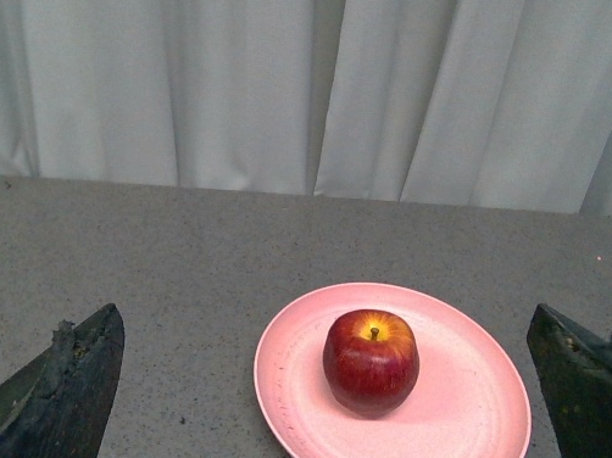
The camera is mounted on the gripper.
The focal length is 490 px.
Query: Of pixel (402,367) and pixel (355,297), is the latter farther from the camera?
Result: Yep.
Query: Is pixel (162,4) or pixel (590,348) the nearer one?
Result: pixel (590,348)
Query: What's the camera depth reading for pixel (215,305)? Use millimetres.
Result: 504
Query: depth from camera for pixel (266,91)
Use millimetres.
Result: 630
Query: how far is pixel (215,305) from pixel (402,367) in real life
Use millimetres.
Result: 218
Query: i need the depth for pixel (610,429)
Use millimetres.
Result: 80
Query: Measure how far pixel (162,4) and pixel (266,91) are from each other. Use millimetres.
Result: 163
